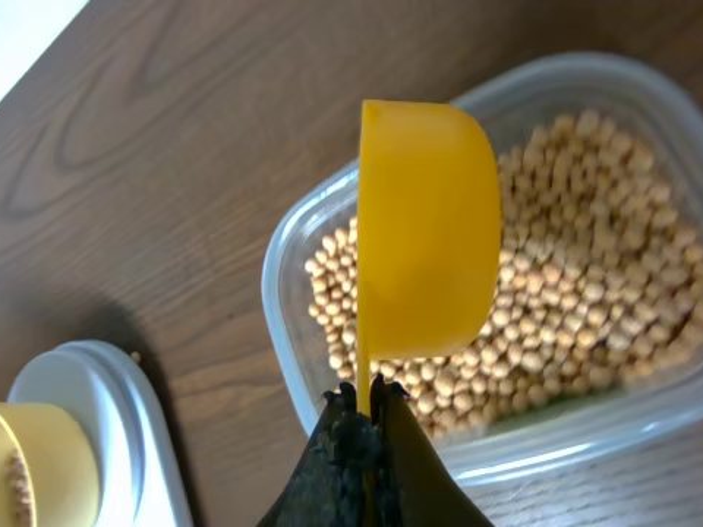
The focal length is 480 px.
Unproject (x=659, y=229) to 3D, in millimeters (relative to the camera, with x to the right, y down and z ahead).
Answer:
(99, -11, 151)

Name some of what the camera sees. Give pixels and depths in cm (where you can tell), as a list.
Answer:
- scoop (428,227)
- bean stock (590,278): 16.4 cm

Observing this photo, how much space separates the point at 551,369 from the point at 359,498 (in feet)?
0.401

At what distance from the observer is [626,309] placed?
0.515 feet

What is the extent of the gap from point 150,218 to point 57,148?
13.6 cm

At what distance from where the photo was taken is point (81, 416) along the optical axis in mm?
301

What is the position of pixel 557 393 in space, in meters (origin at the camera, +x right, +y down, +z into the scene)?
(0.070, 0.044, 0.160)

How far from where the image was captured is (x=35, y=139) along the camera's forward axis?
41.3cm

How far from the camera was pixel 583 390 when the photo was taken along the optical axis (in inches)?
6.19

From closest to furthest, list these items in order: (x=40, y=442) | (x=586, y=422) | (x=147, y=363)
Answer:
(x=586, y=422)
(x=40, y=442)
(x=147, y=363)

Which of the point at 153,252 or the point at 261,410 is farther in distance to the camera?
the point at 153,252

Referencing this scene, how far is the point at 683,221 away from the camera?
14.7 centimetres

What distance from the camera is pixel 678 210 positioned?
0.147 m

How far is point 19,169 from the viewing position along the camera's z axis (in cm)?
42.3

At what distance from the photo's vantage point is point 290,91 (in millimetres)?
287

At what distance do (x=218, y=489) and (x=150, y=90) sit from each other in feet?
0.925

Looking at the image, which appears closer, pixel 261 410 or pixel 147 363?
pixel 261 410

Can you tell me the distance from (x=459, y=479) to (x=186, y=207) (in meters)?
0.247
